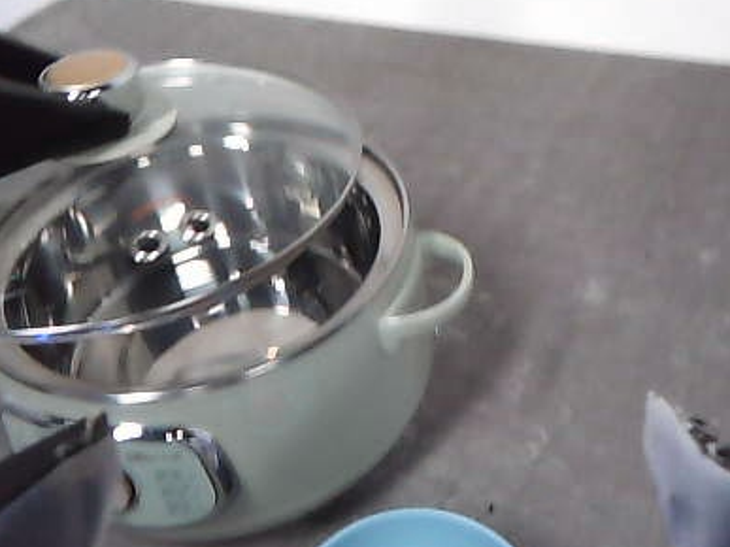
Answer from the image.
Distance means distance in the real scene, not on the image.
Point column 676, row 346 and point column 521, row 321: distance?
It's about 9.9 centimetres.
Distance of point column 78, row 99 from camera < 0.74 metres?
yes
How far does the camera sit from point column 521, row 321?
About 56.7 centimetres.
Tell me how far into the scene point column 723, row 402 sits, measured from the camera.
Close to 49.8 centimetres.
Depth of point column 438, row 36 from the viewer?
Close to 88.0 centimetres.
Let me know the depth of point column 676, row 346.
Roughly 53.4 centimetres.
